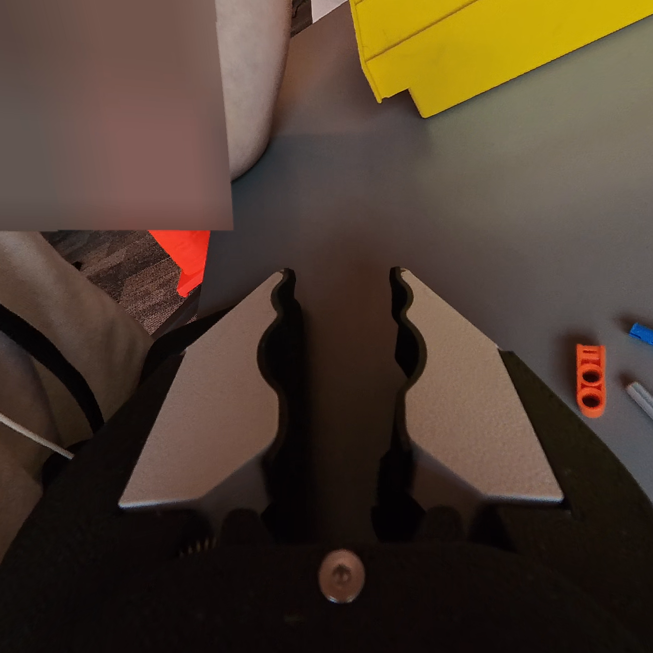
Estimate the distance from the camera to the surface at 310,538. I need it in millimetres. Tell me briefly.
Somewhere near 154 mm.
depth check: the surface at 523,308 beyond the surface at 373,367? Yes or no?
no
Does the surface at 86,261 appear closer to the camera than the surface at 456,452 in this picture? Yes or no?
no
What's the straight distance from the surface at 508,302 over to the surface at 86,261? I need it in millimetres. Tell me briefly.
Roughly 2513 mm.
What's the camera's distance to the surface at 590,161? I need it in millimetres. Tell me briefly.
Roughly 161 mm.
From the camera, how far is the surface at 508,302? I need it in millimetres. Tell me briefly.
Approximately 153 mm.
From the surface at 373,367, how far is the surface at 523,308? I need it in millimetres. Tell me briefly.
Roughly 66 mm in a straight line.
